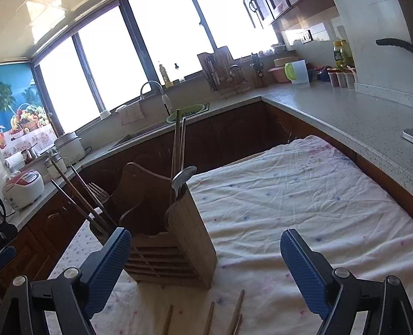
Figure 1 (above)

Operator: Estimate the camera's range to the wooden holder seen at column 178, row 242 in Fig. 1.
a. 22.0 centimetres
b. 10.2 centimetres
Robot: a
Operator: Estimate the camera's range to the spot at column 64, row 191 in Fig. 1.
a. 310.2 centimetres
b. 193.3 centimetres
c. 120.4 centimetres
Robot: c
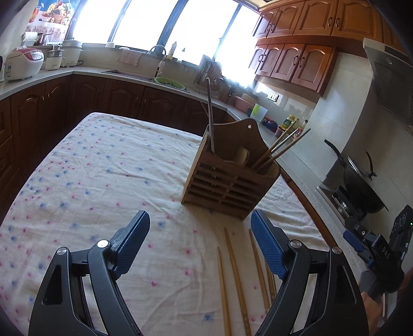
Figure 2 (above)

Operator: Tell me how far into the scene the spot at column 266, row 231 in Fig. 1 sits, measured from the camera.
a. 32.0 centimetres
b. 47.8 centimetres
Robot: a
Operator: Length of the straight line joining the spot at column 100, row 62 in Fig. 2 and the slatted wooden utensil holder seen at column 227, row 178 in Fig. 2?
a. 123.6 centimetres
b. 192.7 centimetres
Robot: b
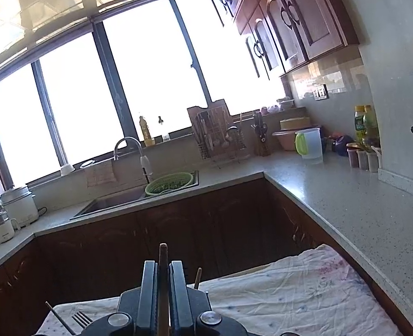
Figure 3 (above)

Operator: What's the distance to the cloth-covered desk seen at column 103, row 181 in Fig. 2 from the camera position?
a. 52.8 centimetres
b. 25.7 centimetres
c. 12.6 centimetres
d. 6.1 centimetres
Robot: b
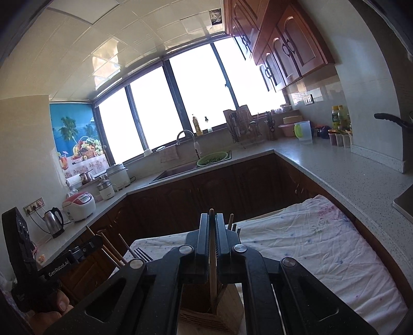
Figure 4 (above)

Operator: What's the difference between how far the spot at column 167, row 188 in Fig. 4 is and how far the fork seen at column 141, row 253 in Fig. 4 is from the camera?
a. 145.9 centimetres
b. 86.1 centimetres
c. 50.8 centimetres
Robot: b
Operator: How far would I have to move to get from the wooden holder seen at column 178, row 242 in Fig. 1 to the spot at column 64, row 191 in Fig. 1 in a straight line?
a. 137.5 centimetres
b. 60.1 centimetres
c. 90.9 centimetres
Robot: a
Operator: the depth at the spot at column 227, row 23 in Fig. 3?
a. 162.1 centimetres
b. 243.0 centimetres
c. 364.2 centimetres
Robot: a
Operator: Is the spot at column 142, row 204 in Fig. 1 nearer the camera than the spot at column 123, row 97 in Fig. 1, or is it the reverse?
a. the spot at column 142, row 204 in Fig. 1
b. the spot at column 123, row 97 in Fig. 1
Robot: a
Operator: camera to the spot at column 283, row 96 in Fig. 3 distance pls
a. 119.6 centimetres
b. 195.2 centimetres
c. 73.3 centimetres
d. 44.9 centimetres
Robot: b
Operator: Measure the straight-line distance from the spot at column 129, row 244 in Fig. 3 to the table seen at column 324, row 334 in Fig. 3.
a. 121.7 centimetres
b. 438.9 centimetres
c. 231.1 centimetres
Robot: a
